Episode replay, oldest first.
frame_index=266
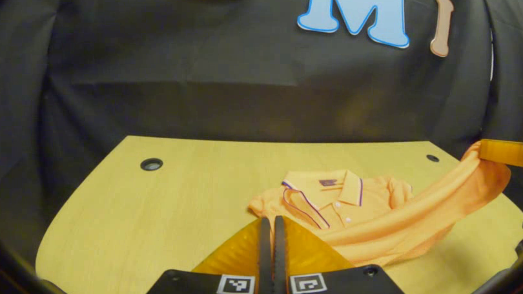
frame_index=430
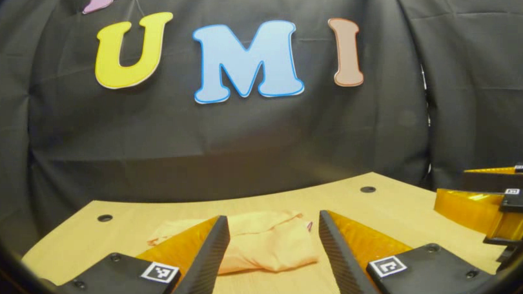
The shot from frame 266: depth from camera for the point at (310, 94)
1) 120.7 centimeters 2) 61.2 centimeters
2
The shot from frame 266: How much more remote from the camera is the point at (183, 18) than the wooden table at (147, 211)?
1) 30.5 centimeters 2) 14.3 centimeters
2
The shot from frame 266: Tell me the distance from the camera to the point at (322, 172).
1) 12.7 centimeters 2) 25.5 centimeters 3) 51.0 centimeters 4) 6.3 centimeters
3
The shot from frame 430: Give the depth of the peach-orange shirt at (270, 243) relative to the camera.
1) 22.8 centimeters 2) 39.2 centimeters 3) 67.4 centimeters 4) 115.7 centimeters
2
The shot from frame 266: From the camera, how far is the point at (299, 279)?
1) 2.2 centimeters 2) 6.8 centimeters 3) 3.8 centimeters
2
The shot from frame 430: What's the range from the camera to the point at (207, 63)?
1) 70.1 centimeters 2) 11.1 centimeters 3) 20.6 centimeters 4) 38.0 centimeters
1
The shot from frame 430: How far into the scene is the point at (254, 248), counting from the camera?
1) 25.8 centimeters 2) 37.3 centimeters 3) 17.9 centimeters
2
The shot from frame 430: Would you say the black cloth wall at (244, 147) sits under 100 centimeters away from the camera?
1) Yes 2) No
1
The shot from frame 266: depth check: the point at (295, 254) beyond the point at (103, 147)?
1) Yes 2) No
2
